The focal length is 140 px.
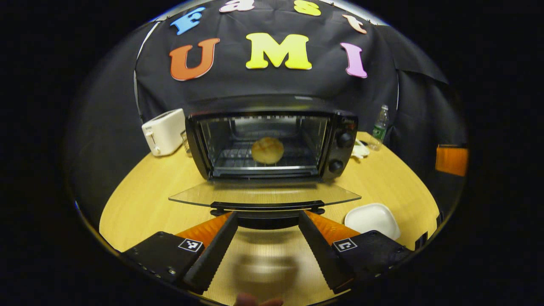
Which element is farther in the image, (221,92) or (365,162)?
(221,92)

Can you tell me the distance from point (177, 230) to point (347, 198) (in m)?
0.361

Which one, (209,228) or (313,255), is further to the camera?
(313,255)

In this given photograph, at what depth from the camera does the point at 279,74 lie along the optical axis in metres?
0.540

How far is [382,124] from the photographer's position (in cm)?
37.1

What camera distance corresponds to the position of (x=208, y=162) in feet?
0.919

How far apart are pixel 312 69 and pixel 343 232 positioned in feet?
2.386

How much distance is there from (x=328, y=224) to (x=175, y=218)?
0.930 feet

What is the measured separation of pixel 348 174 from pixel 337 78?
0.583m

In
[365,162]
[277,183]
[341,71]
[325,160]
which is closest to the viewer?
[325,160]

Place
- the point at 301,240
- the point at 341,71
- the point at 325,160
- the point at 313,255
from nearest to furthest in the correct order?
the point at 313,255 → the point at 301,240 → the point at 325,160 → the point at 341,71

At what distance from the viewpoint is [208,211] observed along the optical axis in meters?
0.231

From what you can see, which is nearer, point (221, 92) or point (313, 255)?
point (313, 255)

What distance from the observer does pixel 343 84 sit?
0.560 meters

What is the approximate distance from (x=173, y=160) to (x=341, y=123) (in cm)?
51.6

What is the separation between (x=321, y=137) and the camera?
0.811 feet

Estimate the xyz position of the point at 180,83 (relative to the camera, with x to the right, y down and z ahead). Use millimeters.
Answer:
(-490, -444, 496)

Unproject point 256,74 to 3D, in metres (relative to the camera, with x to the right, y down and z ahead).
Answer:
(-0.076, -0.443, 0.535)

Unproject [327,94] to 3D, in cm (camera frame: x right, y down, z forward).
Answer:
(28.4, -36.6, 59.2)

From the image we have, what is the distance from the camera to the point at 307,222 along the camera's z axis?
11.3 centimetres

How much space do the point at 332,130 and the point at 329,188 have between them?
0.495 ft

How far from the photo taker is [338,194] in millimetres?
262

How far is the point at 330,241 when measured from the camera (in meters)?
0.075
